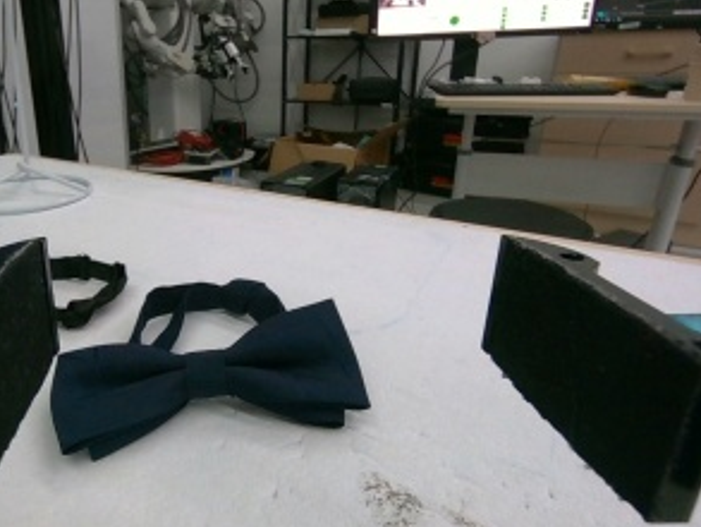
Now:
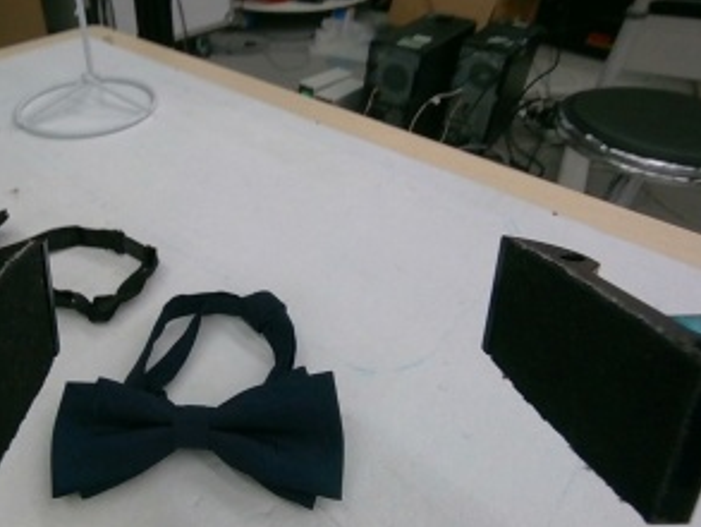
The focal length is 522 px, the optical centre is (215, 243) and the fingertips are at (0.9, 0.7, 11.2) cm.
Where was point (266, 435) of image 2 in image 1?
[282, 366]
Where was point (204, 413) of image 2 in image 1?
[216, 353]
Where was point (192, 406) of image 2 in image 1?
[201, 351]
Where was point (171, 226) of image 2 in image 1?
[131, 260]
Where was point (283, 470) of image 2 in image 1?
[308, 391]
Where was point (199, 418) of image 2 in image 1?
[212, 356]
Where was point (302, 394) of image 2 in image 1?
[309, 321]
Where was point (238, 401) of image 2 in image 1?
[248, 337]
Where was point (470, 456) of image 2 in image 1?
[470, 373]
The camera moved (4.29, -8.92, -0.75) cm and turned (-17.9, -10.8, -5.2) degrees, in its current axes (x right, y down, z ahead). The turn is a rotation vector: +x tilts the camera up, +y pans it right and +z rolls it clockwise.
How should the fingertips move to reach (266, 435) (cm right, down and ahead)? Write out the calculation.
Match in image 1: (282, 366)
Lens distortion: small
Corrected for the turn = (282, 366) rotated by (17.9, 10.8, 5.2) degrees = (379, 212)
Disparity in y = 212 - 435 = -223 px
Pixels from centre = 212 - 243 = -31 px
Depth = (focal length · move down - pixels from centre · move ahead) / disparity = (522 · (-8.92) - (-31) · (-0.75)) / (-223) = (-4656.24 - 23.25) / (-223) = -4679.49 / (-223) = 21.0 cm
Right of the camera = (x - centre x) · depth / focal length = (266 - 215) · 21.0 / 522 = 2.1 cm
Down from the camera = (y - centre y) · depth / focal length = (435 - 243) · 21.0 / 522 = 7.7 cm
From the fingertips = (right, down, depth) - fingertips = (2.1, 7.7, 21.0) - (0.9, 0.7, 11.2) = (1.2, 7.0, 9.8) cm
Would the fingertips close on that exact spot? no
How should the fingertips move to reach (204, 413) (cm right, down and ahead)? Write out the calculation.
Match in image 1: (216, 353)
Lens distortion: small
Corrected for the turn = (216, 353) rotated by (17.9, 10.8, 5.2) degrees = (313, 193)
Disparity in y = 193 - 413 = -220 px
Pixels from centre = 193 - 243 = -50 px
Depth = (focal length · move down - pixels from centre · move ahead) / disparity = (522 · (-8.92) - (-50) · (-0.75)) / (-220) = (-4656.24 - 37.5) / (-220) = -4693.74 / (-220) = 21.3 cm
Right of the camera = (x - centre x) · depth / focal length = (204 - 215) · 21.3 / 522 = -0.4 cm
Down from the camera = (y - centre y) · depth / focal length = (413 - 243) · 21.3 / 522 = 6.9 cm
From the fingertips = (right, down, depth) - fingertips = (-0.4, 6.9, 21.3) - (0.9, 0.7, 11.2) = (-1.3, 6.2, 10.1) cm
Would the fingertips close on that exact spot? no
